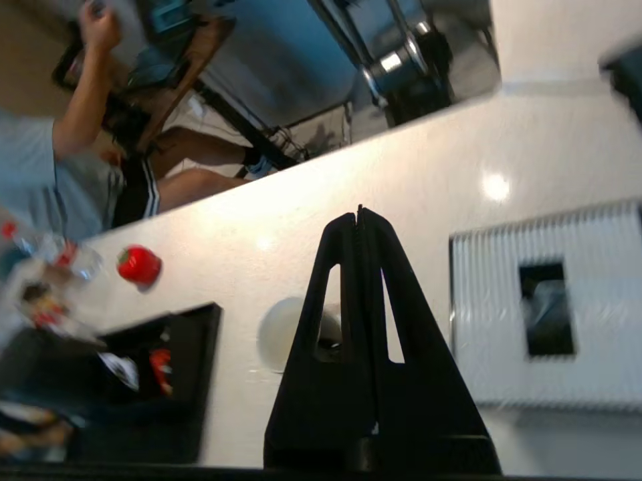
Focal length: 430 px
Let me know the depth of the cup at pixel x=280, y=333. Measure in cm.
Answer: Roughly 49 centimeters.
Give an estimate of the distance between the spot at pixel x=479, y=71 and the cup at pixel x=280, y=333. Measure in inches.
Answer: Straight line: 49 inches.
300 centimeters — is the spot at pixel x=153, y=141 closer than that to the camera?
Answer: Yes
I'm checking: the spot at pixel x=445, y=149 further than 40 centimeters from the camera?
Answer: Yes
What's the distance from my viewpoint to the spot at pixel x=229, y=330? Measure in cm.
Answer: I'd say 69 centimeters.
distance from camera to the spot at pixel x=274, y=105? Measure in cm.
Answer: 212 centimeters or so.
